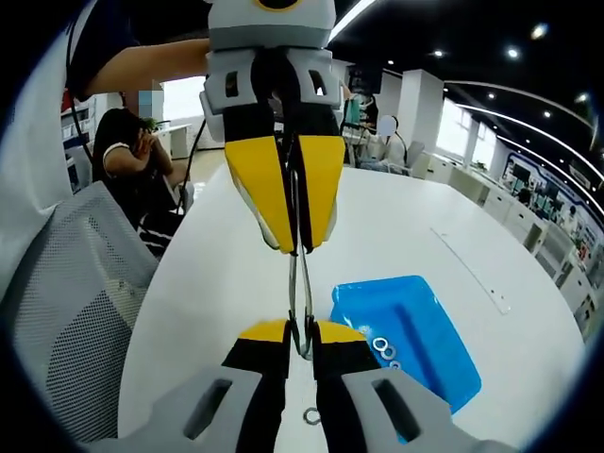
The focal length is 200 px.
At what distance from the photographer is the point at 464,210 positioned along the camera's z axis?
0.598m

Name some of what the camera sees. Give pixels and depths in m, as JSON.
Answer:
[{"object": "container", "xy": [415, 322], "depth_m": 0.203}]

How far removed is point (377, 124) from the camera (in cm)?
209.5

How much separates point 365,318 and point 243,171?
0.219m

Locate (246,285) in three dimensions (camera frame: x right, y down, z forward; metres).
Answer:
(-0.074, 0.071, 0.246)

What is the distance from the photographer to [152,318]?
0.565 feet

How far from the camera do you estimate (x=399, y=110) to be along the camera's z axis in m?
3.387

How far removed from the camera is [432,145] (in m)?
3.384

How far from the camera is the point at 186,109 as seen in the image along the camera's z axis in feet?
10.709

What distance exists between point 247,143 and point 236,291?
0.208 meters

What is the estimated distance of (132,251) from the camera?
210 mm

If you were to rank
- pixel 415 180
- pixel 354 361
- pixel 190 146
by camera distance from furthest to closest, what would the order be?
1. pixel 190 146
2. pixel 415 180
3. pixel 354 361

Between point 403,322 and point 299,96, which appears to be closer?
point 299,96

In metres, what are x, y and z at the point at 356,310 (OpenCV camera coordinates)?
(0.062, 0.093, 0.215)

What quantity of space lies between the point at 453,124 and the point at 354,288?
5561 millimetres

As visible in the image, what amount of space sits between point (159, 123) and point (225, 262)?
14.232ft

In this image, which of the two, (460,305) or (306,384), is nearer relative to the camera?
(306,384)

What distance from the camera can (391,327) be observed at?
207 mm
